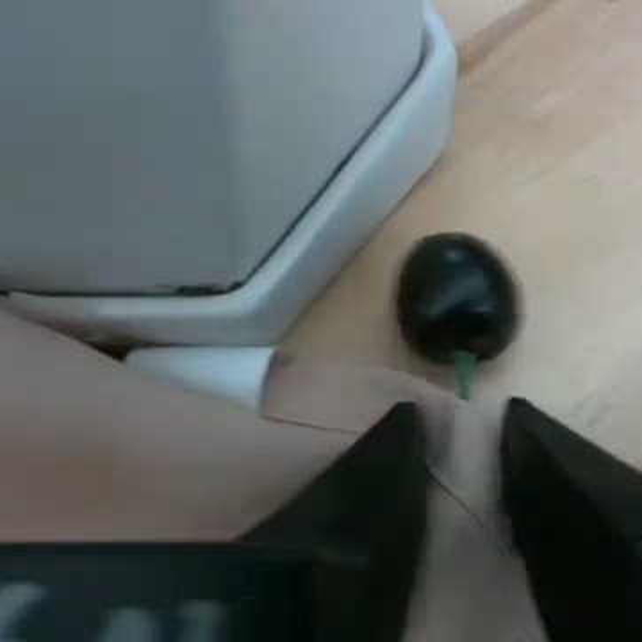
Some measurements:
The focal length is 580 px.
Question: Going by the picture alone, is the beige cloth at <8, 439> up or down from the dark cherry? One word.
Answer: down

Question: In terms of the image's left and right, which way does the dark cherry go to reach the beige cloth at <8, 439>?
Answer: left

Question: Is the measured width of the dark cherry below 49 millimeters?
Answer: yes

